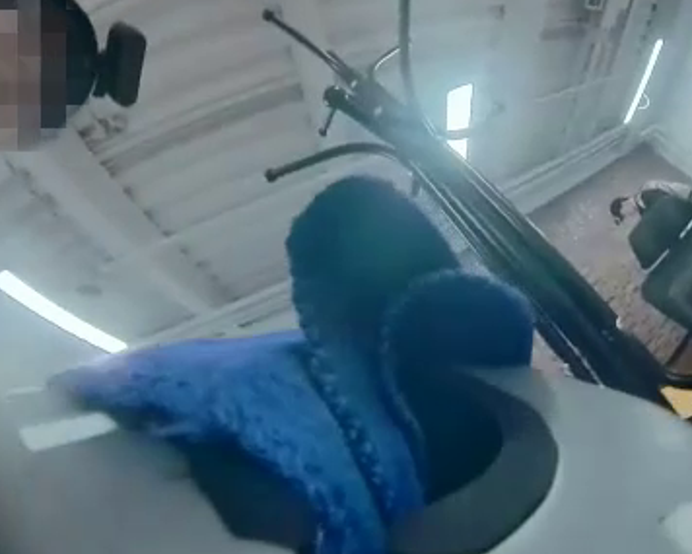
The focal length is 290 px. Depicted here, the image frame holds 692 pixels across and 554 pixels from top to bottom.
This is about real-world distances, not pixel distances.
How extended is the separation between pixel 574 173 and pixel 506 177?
3.659 ft

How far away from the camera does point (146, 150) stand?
5.518 ft

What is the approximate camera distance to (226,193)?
7.272ft

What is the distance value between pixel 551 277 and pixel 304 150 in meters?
2.197

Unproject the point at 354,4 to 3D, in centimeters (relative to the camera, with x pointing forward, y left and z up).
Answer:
(127.5, -0.6, 161.4)

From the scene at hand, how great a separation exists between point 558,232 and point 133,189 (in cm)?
428.4

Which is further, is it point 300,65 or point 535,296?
point 300,65

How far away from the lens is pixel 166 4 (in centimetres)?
100.2

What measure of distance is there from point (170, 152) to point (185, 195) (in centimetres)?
39.3

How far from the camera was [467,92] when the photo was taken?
1391 mm

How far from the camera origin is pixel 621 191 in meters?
2.933

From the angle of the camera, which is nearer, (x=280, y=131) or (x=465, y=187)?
(x=465, y=187)

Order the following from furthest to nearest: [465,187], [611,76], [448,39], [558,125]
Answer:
[558,125] > [611,76] > [448,39] > [465,187]

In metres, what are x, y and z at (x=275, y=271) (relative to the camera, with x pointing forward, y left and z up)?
(3.255, 0.775, 0.049)

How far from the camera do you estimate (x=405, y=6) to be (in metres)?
0.255

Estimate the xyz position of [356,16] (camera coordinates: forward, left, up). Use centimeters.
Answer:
(134.2, -2.3, 157.9)

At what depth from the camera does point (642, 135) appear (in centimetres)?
275.7

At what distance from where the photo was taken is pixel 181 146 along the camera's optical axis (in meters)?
1.752

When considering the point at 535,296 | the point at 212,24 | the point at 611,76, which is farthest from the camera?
the point at 611,76

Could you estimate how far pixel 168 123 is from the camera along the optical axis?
1.581m

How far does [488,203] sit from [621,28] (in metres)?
3.732

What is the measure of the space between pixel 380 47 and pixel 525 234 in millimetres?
2007
